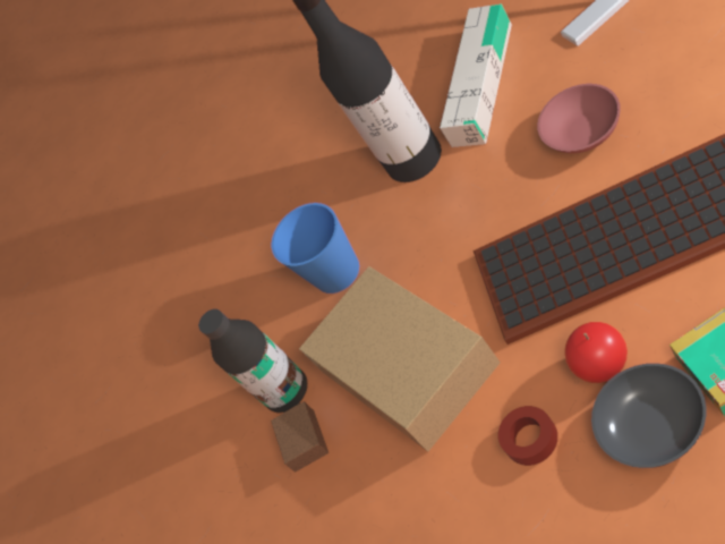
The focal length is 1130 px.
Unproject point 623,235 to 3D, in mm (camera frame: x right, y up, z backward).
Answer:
(279, 39, -1203)

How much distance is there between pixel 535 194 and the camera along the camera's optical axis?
1302 millimetres

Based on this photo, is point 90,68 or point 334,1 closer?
point 334,1

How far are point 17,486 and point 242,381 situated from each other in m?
0.382

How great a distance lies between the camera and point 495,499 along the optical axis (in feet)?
3.681

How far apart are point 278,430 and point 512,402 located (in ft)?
0.871

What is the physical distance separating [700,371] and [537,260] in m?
0.236

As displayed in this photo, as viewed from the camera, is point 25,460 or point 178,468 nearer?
point 178,468

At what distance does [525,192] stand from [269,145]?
405 millimetres

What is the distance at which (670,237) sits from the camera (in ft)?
3.849

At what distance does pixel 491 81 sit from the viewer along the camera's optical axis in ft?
4.582

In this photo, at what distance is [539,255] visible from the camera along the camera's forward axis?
1233 mm

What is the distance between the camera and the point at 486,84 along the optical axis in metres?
1.383

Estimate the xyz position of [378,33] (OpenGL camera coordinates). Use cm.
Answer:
(2.3, 33.3, -157.2)

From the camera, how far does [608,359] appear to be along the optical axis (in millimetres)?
1098

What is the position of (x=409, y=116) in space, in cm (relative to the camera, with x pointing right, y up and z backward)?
(5.5, 18.3, -132.7)

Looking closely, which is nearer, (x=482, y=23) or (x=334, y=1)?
(x=482, y=23)

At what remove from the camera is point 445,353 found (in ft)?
3.830

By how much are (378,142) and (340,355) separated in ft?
0.893

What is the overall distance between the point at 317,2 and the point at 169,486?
22.63 inches

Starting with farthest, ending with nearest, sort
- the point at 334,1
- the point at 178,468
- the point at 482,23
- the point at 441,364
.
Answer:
the point at 334,1, the point at 482,23, the point at 178,468, the point at 441,364

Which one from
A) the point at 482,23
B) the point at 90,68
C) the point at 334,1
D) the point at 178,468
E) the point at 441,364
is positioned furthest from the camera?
the point at 90,68

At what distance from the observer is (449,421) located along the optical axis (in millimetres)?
1184
